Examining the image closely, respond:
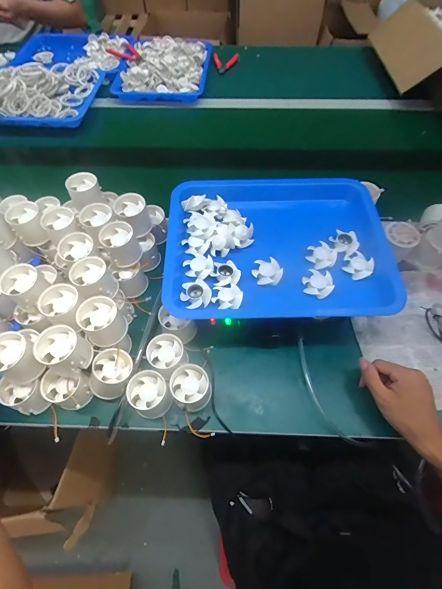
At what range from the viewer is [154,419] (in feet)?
1.41

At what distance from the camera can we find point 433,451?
367 millimetres

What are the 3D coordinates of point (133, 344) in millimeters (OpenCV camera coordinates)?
(-139, 79, 484)

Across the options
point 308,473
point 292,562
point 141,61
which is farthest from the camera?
point 141,61

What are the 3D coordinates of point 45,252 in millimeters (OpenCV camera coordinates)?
(-300, -72, 523)

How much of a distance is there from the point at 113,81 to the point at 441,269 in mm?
953

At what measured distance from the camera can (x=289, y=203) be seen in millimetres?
538

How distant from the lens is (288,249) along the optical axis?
499mm

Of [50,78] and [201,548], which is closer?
[50,78]

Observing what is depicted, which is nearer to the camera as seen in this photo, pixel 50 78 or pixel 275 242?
pixel 275 242

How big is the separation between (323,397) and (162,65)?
3.105 feet

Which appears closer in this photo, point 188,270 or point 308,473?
point 188,270

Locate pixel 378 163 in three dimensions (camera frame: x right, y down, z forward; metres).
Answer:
(0.366, -0.306, 0.714)

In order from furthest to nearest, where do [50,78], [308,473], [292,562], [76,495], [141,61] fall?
[141,61] > [50,78] > [76,495] > [308,473] > [292,562]

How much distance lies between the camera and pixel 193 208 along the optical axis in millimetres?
515

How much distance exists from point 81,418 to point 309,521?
0.38m

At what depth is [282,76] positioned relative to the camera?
1.07 meters

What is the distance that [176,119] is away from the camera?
868 millimetres

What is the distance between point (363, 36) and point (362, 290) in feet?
7.78

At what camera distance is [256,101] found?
833 mm

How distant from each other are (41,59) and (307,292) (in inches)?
44.63

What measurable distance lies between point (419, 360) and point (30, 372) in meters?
0.56

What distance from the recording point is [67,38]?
105.1 cm
